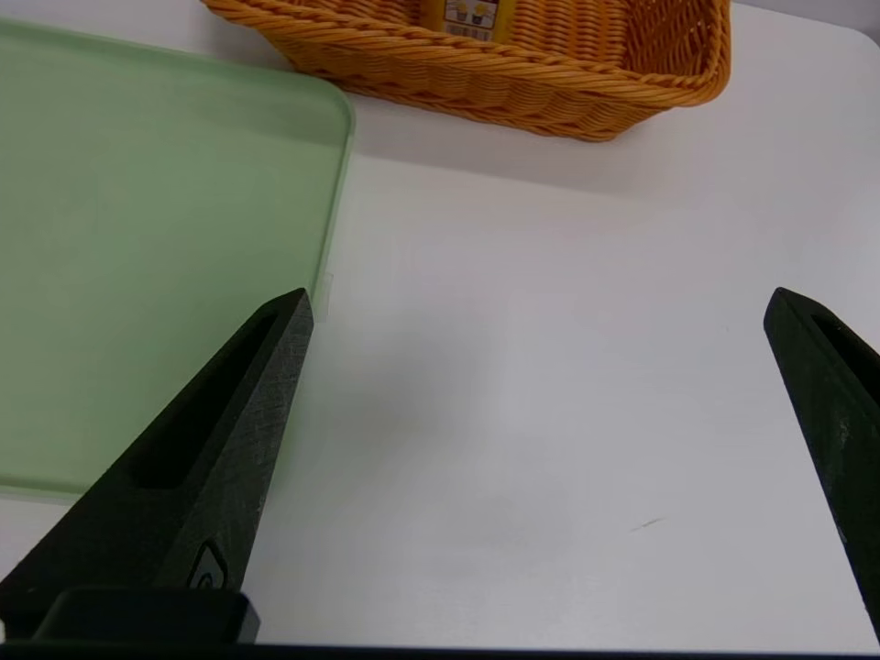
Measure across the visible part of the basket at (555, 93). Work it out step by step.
Physical span ~ 25.9 cm
Edge pixels: (297, 70), (728, 70)
Span in pixels = 728 - 297 = 431 px
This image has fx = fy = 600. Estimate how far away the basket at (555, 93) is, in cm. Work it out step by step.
Distance from the camera = focal length * physical span / span in pixels = 600 * 25.9 / 431 = 36.1 cm
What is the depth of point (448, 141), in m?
0.392
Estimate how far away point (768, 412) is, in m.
0.360
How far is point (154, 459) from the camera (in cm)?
7.7
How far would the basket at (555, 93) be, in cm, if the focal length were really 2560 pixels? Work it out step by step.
Distance from the camera = focal length * physical span / span in pixels = 2560 * 25.9 / 431 = 153.8 cm
